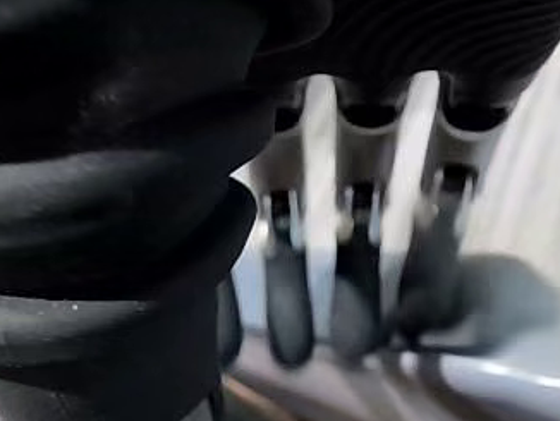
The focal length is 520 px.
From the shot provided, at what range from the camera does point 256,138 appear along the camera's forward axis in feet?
0.207

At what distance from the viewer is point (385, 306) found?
0.131 meters

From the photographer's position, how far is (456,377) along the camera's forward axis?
0.124m

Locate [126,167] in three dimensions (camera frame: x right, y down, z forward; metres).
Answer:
(-0.014, -0.004, 0.049)

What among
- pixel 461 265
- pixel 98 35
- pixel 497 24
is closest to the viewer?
pixel 98 35

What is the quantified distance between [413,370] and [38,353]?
0.326ft

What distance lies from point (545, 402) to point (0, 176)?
120 mm

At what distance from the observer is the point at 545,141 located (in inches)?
30.09

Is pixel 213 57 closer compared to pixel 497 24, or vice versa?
pixel 213 57

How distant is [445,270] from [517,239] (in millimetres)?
633

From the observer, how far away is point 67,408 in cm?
6.1

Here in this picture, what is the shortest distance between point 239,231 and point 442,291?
8.5cm

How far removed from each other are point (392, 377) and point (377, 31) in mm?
88

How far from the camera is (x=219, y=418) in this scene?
0.270ft

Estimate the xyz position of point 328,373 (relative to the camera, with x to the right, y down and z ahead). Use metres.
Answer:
(0.013, 0.043, 0.132)

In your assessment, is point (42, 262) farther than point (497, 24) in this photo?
No

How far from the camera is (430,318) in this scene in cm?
13.1

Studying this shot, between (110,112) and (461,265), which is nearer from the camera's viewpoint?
(110,112)

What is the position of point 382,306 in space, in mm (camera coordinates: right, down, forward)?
(26, 25, 131)

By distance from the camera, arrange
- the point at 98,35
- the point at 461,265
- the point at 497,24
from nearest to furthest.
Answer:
the point at 98,35, the point at 497,24, the point at 461,265

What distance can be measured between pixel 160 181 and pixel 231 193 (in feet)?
0.053

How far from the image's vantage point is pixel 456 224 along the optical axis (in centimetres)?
17.8

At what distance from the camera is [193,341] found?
0.063 meters
